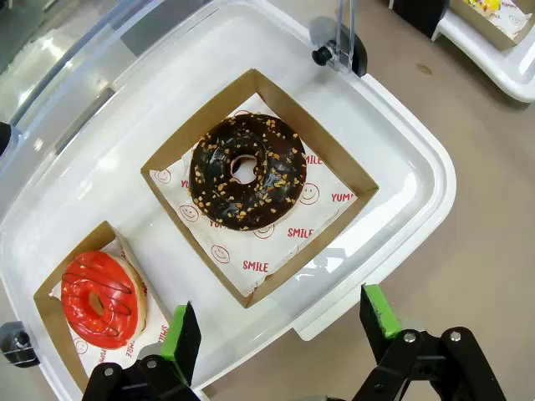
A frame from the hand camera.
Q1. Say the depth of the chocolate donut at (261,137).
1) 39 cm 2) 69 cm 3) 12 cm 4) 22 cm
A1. 4

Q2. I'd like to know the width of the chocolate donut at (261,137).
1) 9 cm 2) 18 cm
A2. 1

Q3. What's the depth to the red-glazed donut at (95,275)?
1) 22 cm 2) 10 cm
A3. 1

